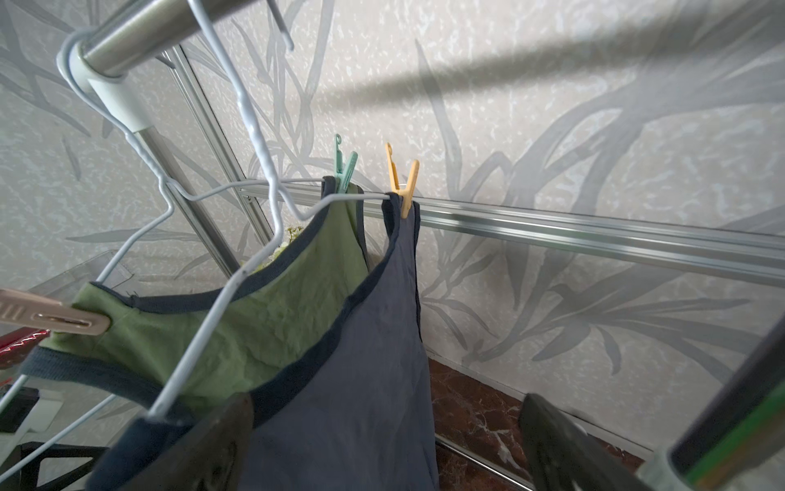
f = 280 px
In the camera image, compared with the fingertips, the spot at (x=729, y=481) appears lower.
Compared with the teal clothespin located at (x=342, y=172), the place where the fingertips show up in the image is lower.
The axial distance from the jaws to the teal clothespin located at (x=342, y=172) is 32.1 centimetres.
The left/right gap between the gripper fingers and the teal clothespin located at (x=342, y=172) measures 6.1 centimetres to the left.
